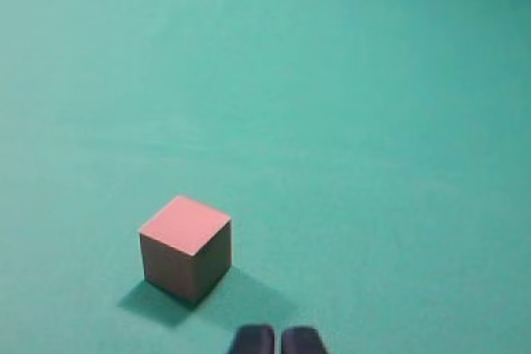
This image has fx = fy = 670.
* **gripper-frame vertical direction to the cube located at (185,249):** Down.
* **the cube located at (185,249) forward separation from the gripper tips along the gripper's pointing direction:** 0.153 m.
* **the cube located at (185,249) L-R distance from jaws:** Left: 0.034 m.
